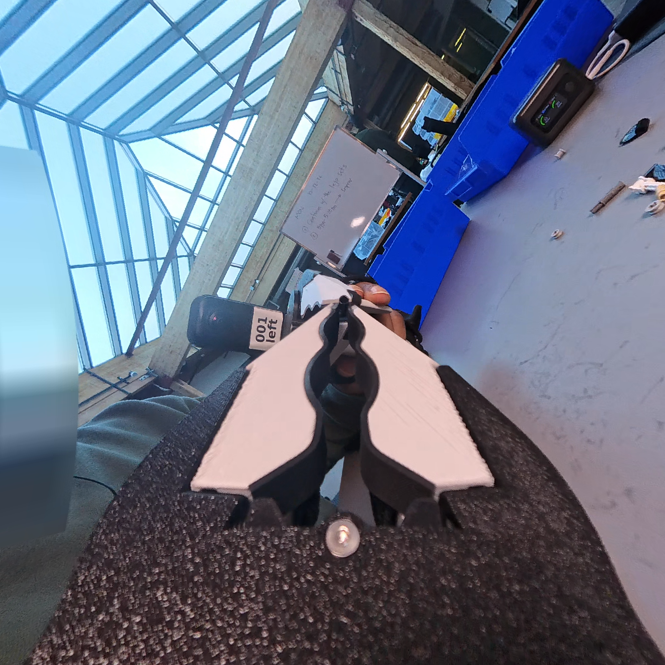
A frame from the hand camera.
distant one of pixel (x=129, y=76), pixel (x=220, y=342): Pixel (x=129, y=76).
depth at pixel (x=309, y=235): 2.56 m.
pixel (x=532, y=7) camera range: 2.26 m.
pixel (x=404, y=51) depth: 4.50 m.
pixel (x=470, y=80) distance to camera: 4.65 m.
